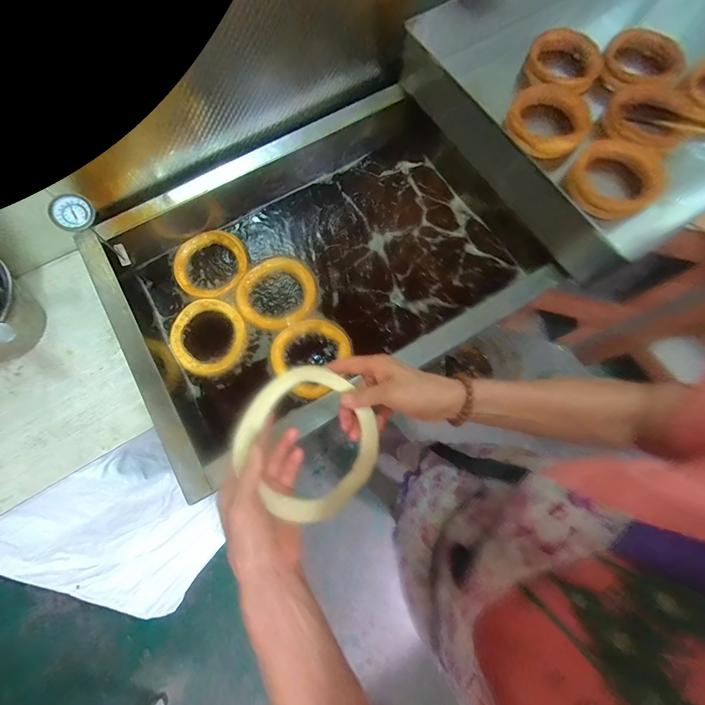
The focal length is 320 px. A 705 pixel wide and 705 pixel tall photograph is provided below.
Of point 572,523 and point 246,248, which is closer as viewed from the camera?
point 572,523

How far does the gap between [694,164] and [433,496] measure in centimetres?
57.1

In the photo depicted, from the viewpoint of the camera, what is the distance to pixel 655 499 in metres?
0.198

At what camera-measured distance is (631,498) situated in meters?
0.208

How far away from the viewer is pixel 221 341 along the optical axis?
67.9 cm

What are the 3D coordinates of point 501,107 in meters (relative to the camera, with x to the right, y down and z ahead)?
(0.386, -0.638, 0.820)

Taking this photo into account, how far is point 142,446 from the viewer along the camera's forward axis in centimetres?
64.7

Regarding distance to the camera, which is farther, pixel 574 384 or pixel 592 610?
pixel 574 384

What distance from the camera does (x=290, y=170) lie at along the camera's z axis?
2.481ft

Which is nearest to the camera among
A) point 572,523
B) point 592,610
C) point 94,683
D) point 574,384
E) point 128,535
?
point 592,610

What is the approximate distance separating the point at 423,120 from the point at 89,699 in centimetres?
194.3

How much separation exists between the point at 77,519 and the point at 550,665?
780 millimetres

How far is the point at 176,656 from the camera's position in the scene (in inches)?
43.63

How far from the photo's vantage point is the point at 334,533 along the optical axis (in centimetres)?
117.2

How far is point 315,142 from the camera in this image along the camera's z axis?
2.403ft

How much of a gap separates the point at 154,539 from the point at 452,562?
0.724m

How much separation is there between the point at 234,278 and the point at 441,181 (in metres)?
0.518

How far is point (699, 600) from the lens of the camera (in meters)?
0.157

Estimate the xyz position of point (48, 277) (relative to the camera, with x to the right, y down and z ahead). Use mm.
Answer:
(-622, -154, 645)

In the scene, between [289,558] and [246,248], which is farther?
[246,248]

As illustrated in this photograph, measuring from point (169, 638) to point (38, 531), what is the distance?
2.869 ft

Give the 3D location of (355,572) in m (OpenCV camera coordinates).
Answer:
(0.010, 0.785, 1.126)

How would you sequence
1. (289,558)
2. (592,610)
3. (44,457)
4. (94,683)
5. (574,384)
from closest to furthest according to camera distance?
(592,610) → (289,558) → (574,384) → (44,457) → (94,683)
